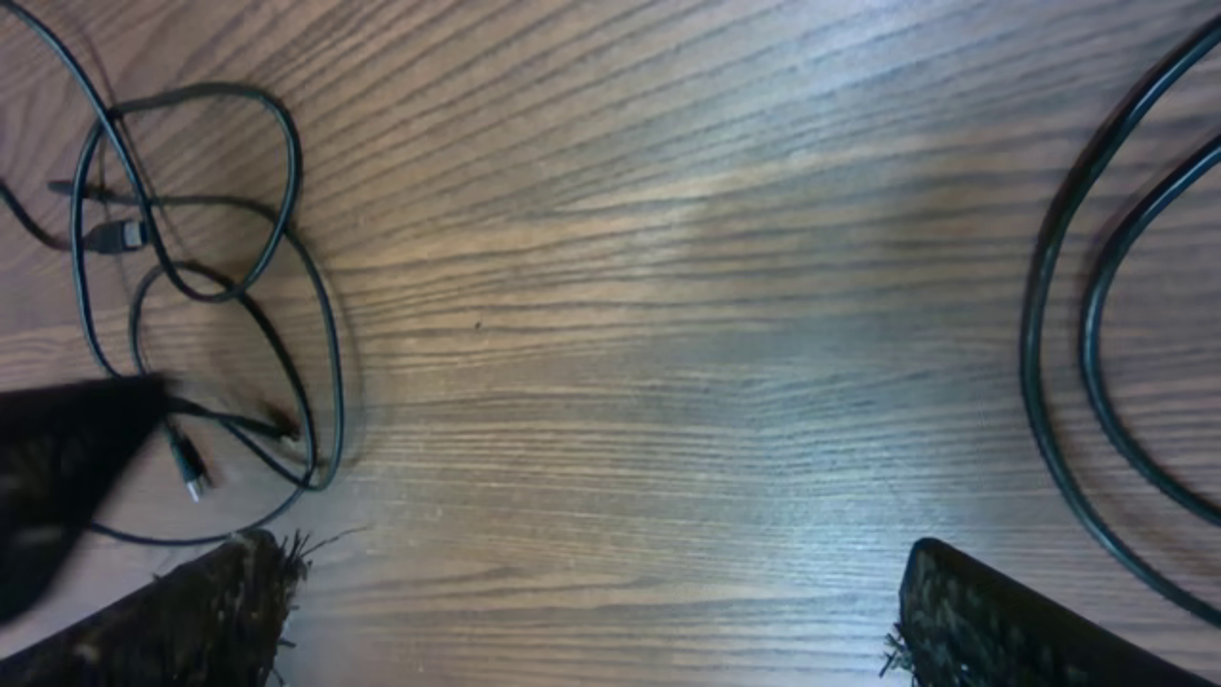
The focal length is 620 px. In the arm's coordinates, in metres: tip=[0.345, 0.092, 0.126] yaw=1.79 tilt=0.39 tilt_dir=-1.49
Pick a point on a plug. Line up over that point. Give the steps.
Plug: at (117, 237)
Spot straight below the gripper: (755, 310)
Error right in the picture ≈ -0.346 m
Error up in the picture ≈ -0.004 m
Picture right, in the arm's axes = (cos(yaw), sin(yaw)) = (cos(1.79), sin(1.79)) = (-0.217, 0.976)
Picture up, in the arm's axes = (-sin(yaw), cos(yaw)) = (-0.976, -0.217)
Move = error right × picture right + error up × picture up = -0.346 × (-0.217, 0.976) + (-0.004) × (-0.976, -0.217) = (0.079, -0.337) m
Goal = tip + move = (0.345, 0.092) + (0.079, -0.337) = (0.424, -0.245) m
Distance to move = √(0.079² + (-0.337)²) = 0.346 m
Lined up to begin with (within 0.02 m)? 0.346 ≥ 0.02, so no
